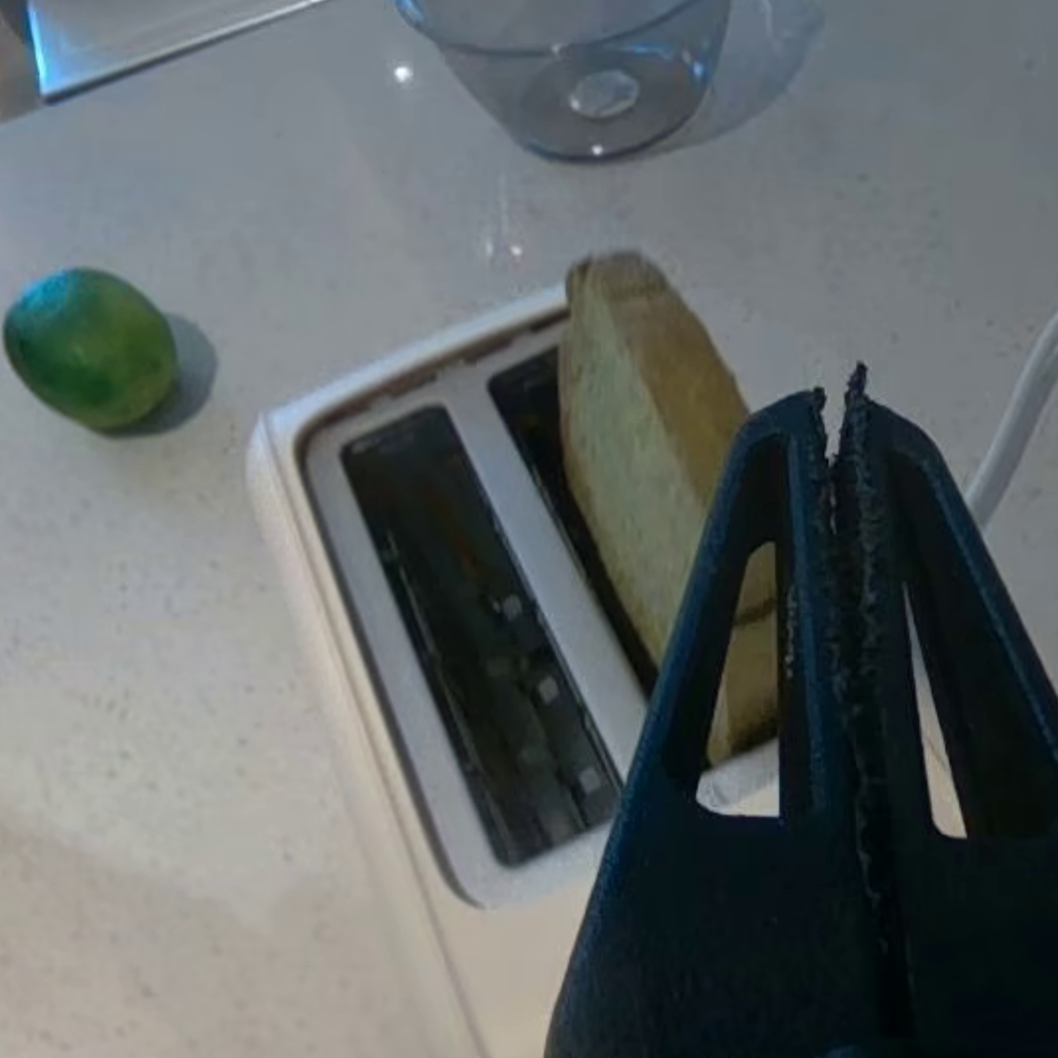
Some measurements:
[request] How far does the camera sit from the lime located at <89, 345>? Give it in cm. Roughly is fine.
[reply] Around 53 cm.
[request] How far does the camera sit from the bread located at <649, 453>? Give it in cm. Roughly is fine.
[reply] Around 25 cm.
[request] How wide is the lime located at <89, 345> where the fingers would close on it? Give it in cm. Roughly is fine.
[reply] Somewhere near 7 cm.
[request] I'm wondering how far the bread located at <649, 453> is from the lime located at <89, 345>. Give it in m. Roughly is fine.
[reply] Close to 0.37 m.
